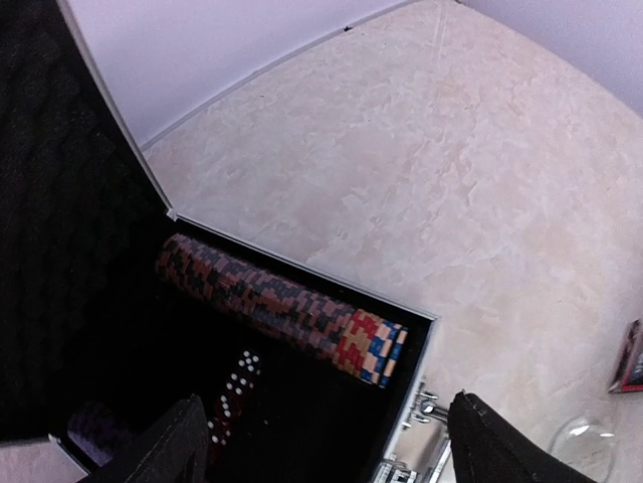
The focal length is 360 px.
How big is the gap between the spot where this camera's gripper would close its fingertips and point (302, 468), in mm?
125

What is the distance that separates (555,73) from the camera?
1.172 ft

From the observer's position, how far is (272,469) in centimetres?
18.5

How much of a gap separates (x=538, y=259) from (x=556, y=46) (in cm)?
42.8

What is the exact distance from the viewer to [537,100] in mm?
334

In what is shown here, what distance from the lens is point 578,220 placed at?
0.858ft

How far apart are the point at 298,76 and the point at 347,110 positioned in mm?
80

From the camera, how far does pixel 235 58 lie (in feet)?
1.208

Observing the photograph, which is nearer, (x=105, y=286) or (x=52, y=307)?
(x=52, y=307)

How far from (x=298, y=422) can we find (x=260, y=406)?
26 millimetres

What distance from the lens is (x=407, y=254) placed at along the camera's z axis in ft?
0.857

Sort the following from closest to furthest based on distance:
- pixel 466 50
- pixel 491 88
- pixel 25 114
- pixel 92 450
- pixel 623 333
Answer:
pixel 25 114 → pixel 92 450 → pixel 623 333 → pixel 491 88 → pixel 466 50

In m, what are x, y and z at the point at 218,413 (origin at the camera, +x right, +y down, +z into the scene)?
(-0.065, 0.107, 0.198)

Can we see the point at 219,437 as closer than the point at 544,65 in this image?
Yes

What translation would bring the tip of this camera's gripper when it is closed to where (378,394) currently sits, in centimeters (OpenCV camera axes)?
(3.1, 3.9, 9.9)

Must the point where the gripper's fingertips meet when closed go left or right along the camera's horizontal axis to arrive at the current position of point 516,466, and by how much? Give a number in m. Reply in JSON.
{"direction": "right", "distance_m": 0.038}

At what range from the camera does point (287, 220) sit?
0.283m

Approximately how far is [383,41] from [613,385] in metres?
0.439

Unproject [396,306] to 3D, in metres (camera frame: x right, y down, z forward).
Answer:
(0.045, 0.039, 0.210)

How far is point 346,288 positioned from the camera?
0.717ft

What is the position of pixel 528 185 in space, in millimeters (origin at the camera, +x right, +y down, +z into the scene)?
(186, -51, 281)

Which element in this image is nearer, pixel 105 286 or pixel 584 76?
pixel 105 286

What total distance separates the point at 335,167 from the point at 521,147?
0.186m

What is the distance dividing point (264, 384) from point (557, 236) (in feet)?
0.846

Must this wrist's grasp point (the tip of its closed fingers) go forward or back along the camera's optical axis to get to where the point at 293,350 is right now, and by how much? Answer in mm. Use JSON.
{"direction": "forward", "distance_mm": 121}

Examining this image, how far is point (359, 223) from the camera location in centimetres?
27.7

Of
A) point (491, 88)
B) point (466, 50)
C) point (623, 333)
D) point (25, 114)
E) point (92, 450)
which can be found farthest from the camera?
point (466, 50)
